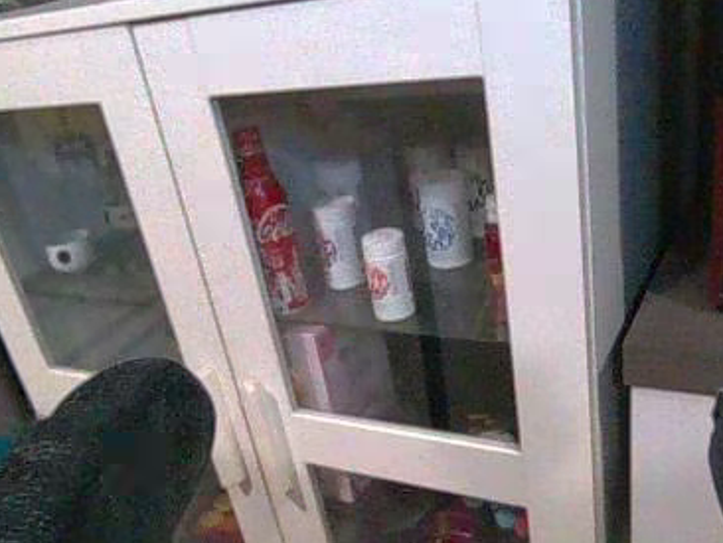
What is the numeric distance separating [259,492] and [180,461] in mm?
775

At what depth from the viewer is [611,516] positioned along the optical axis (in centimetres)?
66.7

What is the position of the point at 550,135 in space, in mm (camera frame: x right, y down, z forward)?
(118, -85, 510)

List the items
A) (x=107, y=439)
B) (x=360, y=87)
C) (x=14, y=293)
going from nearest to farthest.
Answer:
(x=107, y=439) < (x=360, y=87) < (x=14, y=293)

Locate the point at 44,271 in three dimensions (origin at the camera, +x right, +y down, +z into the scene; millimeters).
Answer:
(-350, 2, 908)

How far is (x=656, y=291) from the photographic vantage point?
2.037ft

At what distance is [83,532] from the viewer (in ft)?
0.221

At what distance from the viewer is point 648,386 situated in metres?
0.565

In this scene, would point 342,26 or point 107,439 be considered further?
point 342,26

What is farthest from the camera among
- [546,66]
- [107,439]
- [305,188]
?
[305,188]

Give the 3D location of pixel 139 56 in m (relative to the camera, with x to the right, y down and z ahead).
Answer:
(-0.175, -0.169, 0.661)

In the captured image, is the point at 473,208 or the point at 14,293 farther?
the point at 14,293

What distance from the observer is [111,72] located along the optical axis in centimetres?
68.2

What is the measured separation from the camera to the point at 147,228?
0.755 meters

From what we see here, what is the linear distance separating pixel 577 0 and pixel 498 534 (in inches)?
20.97

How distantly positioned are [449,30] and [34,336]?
2.044 ft

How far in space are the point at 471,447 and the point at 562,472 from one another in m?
0.083

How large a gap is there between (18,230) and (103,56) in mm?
295

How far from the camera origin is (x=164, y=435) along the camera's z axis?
8.6 cm

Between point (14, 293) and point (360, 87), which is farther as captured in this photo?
point (14, 293)

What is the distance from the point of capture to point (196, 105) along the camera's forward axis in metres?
0.659

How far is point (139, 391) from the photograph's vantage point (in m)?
0.084

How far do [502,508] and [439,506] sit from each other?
9.9 centimetres
